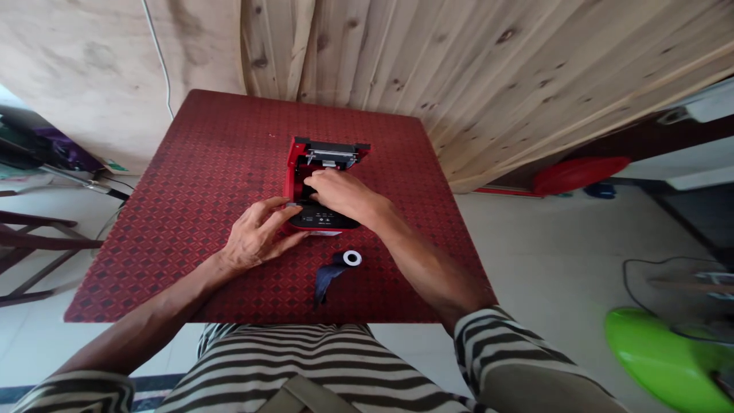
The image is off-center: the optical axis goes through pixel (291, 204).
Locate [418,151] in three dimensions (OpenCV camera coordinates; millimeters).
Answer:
(358, -200, 521)

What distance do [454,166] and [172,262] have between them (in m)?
1.392

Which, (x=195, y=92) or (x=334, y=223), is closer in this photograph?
(x=334, y=223)

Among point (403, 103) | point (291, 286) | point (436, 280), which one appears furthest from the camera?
point (403, 103)

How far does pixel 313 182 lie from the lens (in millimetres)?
274

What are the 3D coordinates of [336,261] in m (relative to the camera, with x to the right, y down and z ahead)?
(0.084, 0.141, 0.346)

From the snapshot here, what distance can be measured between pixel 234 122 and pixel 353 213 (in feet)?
1.462

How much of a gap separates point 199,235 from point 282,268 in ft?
0.559

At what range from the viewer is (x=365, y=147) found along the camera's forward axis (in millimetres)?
279

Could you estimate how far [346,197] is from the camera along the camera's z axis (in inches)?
9.55

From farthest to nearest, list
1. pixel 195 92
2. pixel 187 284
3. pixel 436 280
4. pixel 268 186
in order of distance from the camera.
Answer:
pixel 195 92, pixel 268 186, pixel 187 284, pixel 436 280

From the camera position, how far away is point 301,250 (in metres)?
0.348

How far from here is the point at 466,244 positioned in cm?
40.7

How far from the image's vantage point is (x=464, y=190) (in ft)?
4.281

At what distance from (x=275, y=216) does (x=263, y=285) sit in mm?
177

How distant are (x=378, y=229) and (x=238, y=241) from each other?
186mm

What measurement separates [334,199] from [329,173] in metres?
0.054

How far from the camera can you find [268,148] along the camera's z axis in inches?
18.03

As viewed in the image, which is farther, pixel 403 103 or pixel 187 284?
pixel 403 103

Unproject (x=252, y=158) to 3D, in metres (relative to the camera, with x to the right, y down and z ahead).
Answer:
(-0.091, -0.143, 0.433)

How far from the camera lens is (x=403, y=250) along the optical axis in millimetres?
231

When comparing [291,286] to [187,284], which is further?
[291,286]

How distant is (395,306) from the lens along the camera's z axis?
32.4 cm
